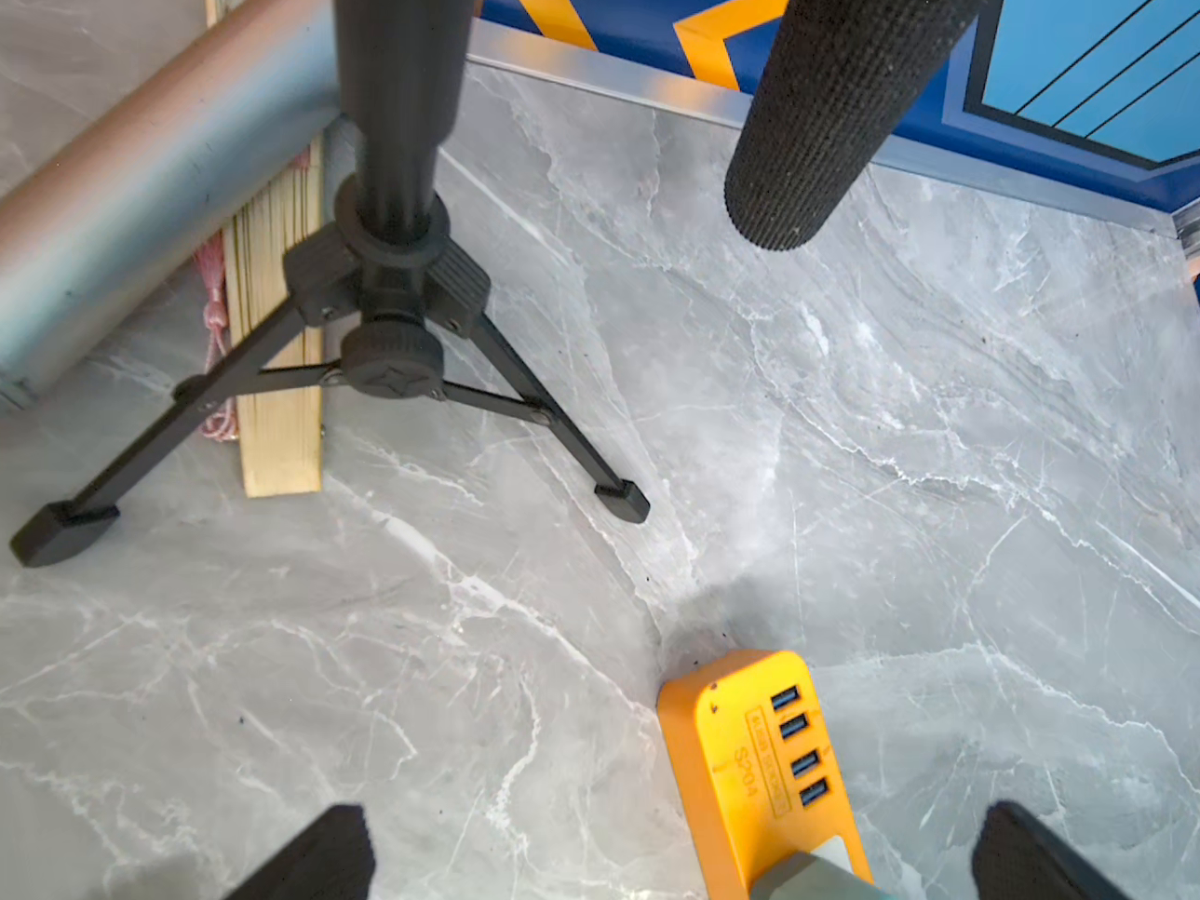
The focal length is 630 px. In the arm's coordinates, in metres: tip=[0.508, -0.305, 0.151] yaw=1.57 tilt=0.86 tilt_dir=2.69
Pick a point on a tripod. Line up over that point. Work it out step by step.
Tripod: at (384, 265)
Where the gripper would land: (502, 750)
Offset right in the image ≈ -0.051 m
Offset up in the image ≈ 0.100 m
Image right, in the arm's axes = (cos(yaw), sin(yaw)) = (cos(1.57), sin(1.57)) = (0.001, 1.000)
Image up, in the arm's axes = (-sin(yaw), cos(yaw)) = (-1.000, 0.001)
Move = offset right * image right + offset up * image up = -0.051 * (0.001, 1.000) + 0.100 * (-1.000, 0.001) = (-0.100, -0.051) m
Target = tip + move = (0.508, -0.305) + (-0.100, -0.051) = (0.408, -0.356) m
Distance to move = sqrt((-0.100)^2 + (-0.051)^2) = 0.112 m
Lined up before moving (within 0.02 m)? 0.112 >= 0.02, so no
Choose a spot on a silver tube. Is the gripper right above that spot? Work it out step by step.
Silver tube: at (42, 276)
Where the gripper would land: (502, 750)
Offset right in the image ≈ -0.124 m
Offset up in the image ≈ 0.108 m
Image right, in the arm's axes = (cos(yaw), sin(yaw)) = (cos(1.57), sin(1.57)) = (0.001, 1.000)
Image up, in the arm's axes = (-sin(yaw), cos(yaw)) = (-1.000, 0.001)
Move = offset right * image right + offset up * image up = -0.124 * (0.001, 1.000) + 0.108 * (-1.000, 0.001) = (-0.108, -0.124) m
Target = tip + move = (0.508, -0.305) + (-0.108, -0.124) = (0.400, -0.429) m
Distance to move = sqrt((-0.108)^2 + (-0.124)^2) = 0.164 m
Lined up (within 0.02 m)? 0.164 >= 0.02, so no
